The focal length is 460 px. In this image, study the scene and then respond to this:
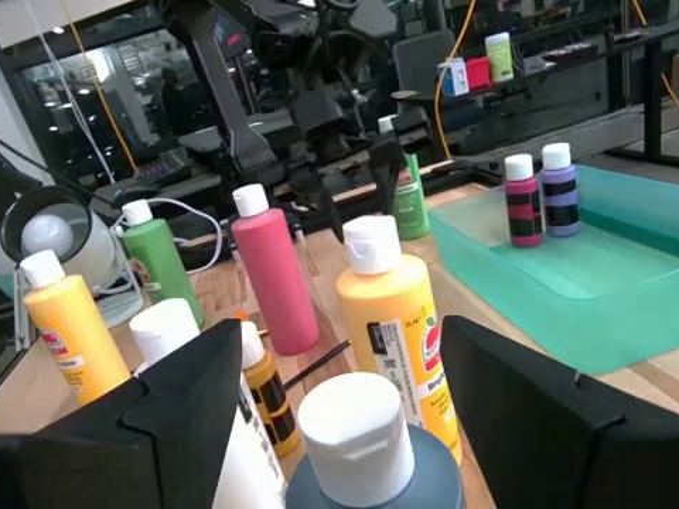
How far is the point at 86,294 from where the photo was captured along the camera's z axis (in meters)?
0.380

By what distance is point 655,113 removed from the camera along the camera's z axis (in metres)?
2.880

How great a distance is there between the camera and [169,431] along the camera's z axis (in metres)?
0.061

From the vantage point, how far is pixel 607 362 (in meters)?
0.335

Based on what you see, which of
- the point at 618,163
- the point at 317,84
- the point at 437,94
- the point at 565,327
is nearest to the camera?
the point at 565,327

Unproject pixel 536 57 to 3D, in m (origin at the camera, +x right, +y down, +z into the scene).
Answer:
(1.039, -1.045, 2.490)

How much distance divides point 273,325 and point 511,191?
297mm

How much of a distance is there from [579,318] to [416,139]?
232 millimetres

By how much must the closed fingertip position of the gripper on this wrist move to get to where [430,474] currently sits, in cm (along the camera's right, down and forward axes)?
(2.3, 4.3, 2.0)

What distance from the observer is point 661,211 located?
43.7 cm

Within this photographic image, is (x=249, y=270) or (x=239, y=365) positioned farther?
(x=249, y=270)

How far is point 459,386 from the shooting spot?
0.097 meters

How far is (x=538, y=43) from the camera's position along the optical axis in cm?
365.4

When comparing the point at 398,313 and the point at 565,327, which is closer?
the point at 398,313

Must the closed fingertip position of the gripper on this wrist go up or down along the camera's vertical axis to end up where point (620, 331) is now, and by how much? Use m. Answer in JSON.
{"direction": "down", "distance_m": 0.035}

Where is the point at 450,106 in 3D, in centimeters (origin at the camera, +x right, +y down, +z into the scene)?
(55.1, -74.1, 233.7)

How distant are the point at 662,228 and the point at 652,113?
3023 millimetres

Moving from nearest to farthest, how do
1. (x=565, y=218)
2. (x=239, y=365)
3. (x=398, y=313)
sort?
(x=239, y=365) → (x=398, y=313) → (x=565, y=218)

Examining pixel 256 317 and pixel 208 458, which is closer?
pixel 208 458

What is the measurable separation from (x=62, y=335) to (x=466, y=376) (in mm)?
374

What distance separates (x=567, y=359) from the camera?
1.112ft

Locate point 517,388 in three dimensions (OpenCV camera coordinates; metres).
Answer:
(0.029, 0.022, 0.077)

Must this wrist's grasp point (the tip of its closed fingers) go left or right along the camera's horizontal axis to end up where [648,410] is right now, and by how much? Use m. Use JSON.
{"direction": "right", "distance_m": 0.039}

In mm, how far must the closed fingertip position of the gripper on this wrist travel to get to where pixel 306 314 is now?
334

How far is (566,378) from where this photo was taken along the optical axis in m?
0.075

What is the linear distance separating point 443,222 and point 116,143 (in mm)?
3861

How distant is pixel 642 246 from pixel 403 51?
10.784ft
